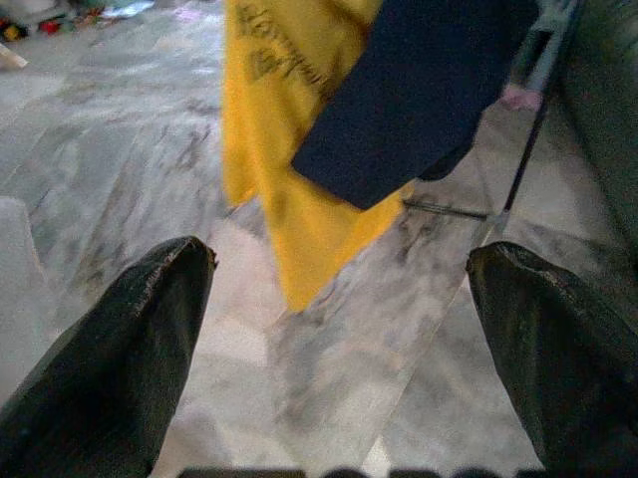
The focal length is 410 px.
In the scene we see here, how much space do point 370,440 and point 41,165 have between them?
1.074 metres

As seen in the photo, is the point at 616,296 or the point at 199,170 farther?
the point at 199,170

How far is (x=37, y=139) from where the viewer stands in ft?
3.745

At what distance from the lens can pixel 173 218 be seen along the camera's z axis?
0.983 meters

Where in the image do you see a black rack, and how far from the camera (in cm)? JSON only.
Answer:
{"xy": [523, 159], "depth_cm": 92.6}

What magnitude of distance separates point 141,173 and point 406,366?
0.827 metres

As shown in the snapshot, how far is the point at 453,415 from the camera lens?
0.717 metres

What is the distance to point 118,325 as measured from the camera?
0.063 metres

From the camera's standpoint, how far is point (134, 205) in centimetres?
100.2

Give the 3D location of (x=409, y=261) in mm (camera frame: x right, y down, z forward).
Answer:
(204, 62, 928)

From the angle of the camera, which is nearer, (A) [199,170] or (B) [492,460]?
(B) [492,460]

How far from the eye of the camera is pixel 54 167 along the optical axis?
42.26 inches

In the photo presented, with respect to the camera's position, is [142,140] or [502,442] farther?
[142,140]

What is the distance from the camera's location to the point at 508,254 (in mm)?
86

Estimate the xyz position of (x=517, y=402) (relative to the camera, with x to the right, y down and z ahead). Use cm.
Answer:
(4.0, 3.4, 8.2)

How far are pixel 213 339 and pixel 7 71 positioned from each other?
49.99 inches

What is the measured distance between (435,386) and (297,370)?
26.0 centimetres

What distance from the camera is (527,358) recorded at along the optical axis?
0.078 metres
